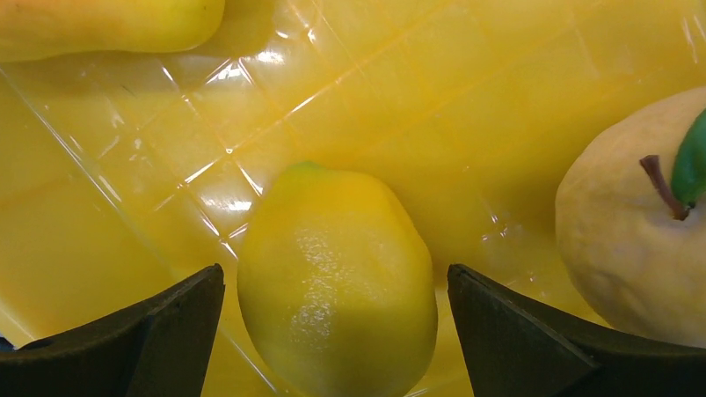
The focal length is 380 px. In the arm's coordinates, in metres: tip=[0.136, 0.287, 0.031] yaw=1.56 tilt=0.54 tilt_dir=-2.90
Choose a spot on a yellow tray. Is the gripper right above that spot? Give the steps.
Yellow tray: at (448, 96)
Spot straight below the gripper: (335, 284)
Gap right in the image ≈ 0.038 m
Gap up in the image ≈ 0.069 m
Image right, in the arm's axes = (cos(yaw), sin(yaw)) = (cos(1.56), sin(1.56)) = (0.011, 1.000)
Image up, in the arm's axes = (-sin(yaw), cos(yaw)) = (-1.000, 0.011)
Move = gap right × image right + gap up × image up = 0.038 × (0.011, 1.000) + 0.069 × (-1.000, 0.011) = (-0.069, 0.039) m
Target = tip + move = (0.136, 0.287) + (-0.069, 0.039) = (0.067, 0.326) m
Length of the move = √((-0.069)² + 0.039²) = 0.079 m
Lined up (within 0.02 m)? 0.079 ≥ 0.02, so no
